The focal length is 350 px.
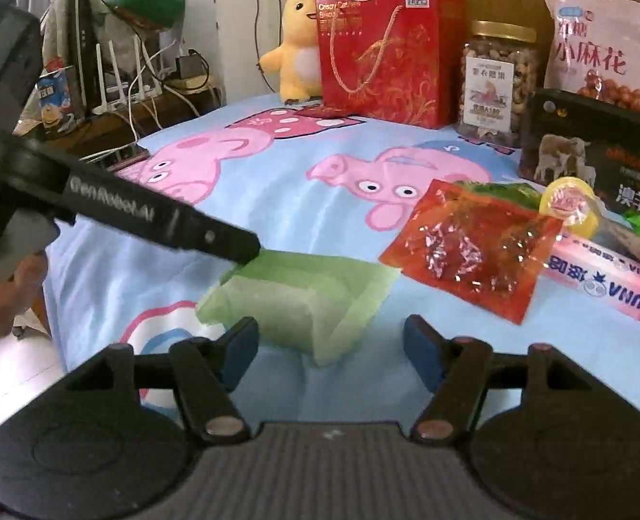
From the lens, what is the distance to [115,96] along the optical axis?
64.7 centimetres

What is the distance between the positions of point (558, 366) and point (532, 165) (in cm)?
26.5

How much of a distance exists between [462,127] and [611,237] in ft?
0.974

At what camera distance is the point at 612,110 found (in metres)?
0.207

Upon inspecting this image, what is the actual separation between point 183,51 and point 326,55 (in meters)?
0.495

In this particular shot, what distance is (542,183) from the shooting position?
27.3 centimetres

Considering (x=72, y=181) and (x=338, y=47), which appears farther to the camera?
(x=338, y=47)

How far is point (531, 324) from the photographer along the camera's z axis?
0.151 metres

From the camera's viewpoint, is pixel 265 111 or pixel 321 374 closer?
pixel 321 374

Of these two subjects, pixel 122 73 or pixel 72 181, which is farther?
pixel 122 73

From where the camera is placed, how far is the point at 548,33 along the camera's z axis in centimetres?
33.9

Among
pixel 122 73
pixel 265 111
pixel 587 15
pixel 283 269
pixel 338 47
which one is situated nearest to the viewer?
pixel 283 269

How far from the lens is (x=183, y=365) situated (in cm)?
7.9

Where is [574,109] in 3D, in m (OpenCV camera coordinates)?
(0.211, -0.121, 0.221)

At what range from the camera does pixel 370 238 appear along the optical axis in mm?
223

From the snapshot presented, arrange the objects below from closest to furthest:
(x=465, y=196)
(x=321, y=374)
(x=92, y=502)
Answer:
(x=92, y=502)
(x=321, y=374)
(x=465, y=196)

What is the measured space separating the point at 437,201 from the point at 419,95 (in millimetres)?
283

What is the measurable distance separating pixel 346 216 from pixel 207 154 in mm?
228

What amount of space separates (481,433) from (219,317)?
143mm

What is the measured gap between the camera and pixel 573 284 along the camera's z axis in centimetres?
16.3

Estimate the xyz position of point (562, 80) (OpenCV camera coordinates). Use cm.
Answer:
(29.4, -21.2, 31.8)

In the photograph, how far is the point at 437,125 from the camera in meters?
0.431

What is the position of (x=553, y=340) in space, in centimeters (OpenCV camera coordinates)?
(11.0, 4.0, 14.1)
